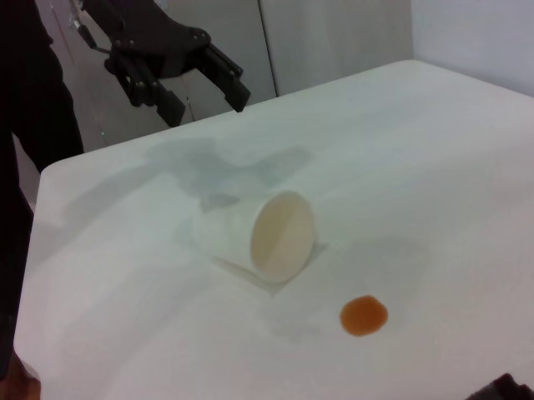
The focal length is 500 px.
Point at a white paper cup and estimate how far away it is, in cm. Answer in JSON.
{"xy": [279, 233], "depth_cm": 40.9}
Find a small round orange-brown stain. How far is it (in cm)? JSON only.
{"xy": [364, 314], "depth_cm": 35.3}
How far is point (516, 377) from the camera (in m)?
0.289
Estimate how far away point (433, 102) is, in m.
0.668
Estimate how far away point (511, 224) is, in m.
0.414
